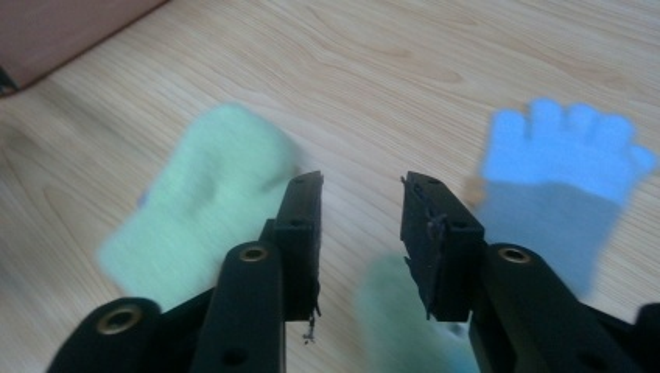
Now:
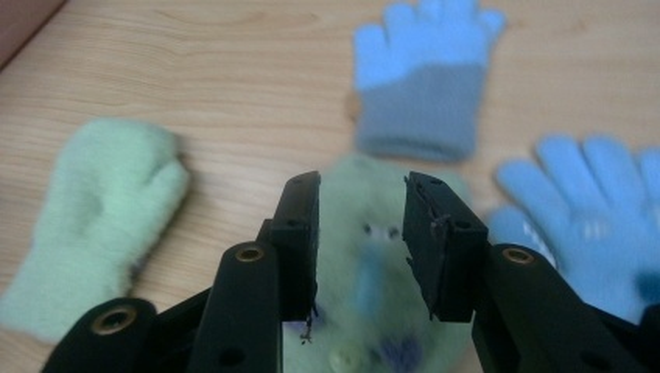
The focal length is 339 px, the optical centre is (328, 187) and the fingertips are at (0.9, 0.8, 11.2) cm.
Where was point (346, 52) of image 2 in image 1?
[480, 128]
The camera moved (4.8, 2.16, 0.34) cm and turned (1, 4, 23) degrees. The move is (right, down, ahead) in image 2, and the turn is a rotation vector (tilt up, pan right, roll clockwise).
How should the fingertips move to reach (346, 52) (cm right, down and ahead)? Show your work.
Match in image 1: (480, 128)
Lens distortion: small
Corrected for the turn = (480, 128) rotated by (-1, -4, -23) degrees = (420, 87)
Shift in x = 420 - 346 = 74 px
Pixels from centre = 420 - 328 = 92 px
Depth = (focal length * move right - pixels from centre * move ahead) / shift = (339 * 4.8 - 92 * 0.34) / 74 = (1627.2 - 31.28) / 74 = 1595.92 / 74 = 21.6 cm
Right of the camera = (x - centre x) * depth / focal length = (346 - 328) * 21.6 / 339 = 1.1 cm
Down from the camera = (y - centre y) * depth / focal length = (52 - 187) * 21.6 / 339 = -8.6 cm
From the fingertips = (right, down, depth) - fingertips = (1.1, -8.6, 21.6) - (0.9, 0.8, 11.2) = (0.2, -9.4, 10.4) cm
Between the fingers? no
